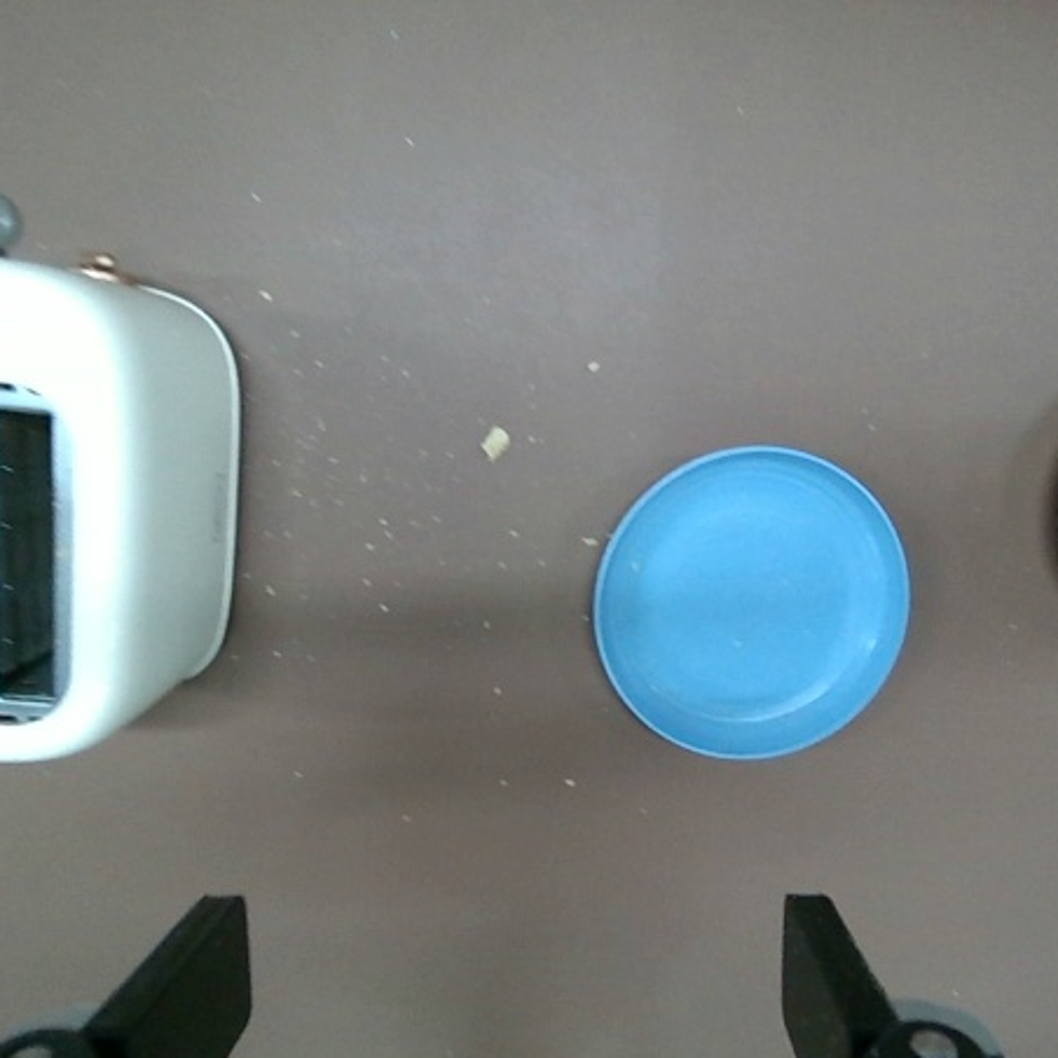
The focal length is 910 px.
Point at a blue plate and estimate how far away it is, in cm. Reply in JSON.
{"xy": [750, 600], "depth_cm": 58.0}
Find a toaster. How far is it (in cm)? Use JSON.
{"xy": [122, 504], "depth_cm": 39.3}
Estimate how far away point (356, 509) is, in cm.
55.5
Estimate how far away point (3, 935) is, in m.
0.59
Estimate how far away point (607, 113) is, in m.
0.52
